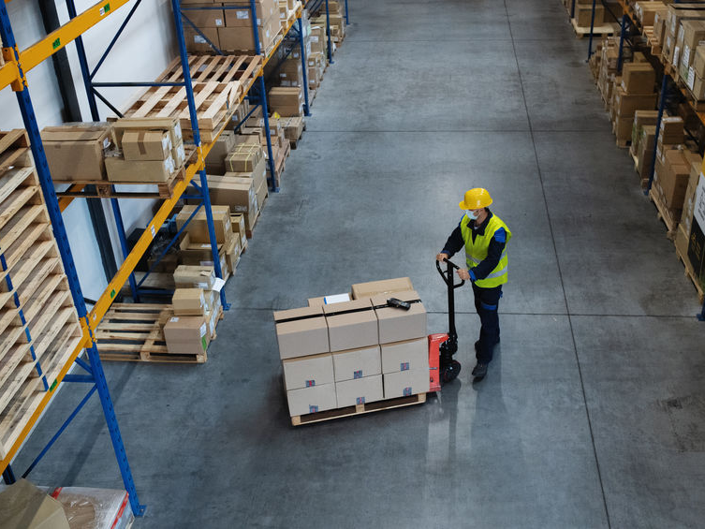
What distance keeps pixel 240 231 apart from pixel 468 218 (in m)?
3.66

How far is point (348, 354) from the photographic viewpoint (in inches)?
262

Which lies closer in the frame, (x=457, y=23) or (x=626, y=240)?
(x=626, y=240)

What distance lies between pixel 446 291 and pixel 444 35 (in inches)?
446

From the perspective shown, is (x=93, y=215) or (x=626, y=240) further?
(x=626, y=240)

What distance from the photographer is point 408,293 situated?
22.9 ft

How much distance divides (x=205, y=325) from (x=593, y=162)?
7.09m

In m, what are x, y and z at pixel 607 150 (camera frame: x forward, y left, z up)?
(11.98, -4.26, 1.91)

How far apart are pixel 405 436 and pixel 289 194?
5463 mm

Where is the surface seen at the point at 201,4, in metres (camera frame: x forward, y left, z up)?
(9.92, 2.08, 3.60)

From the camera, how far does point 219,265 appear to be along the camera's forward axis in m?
8.57

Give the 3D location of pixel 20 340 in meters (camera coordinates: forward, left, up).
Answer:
(4.36, 2.02, -0.46)

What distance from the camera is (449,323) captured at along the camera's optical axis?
23.7 ft

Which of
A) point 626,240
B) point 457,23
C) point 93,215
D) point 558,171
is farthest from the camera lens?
point 457,23

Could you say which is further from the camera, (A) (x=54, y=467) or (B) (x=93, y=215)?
(B) (x=93, y=215)

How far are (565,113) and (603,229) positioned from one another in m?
4.26

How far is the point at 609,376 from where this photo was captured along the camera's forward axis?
23.9 feet

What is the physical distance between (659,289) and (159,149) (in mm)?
5955

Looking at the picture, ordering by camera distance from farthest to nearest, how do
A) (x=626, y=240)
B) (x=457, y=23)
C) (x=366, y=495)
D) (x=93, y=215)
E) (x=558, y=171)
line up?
(x=457, y=23) > (x=558, y=171) > (x=626, y=240) > (x=93, y=215) > (x=366, y=495)

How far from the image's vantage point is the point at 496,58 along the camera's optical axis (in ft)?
53.4

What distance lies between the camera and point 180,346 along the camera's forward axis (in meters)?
7.70

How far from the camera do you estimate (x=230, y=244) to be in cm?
904

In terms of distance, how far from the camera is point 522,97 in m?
14.1
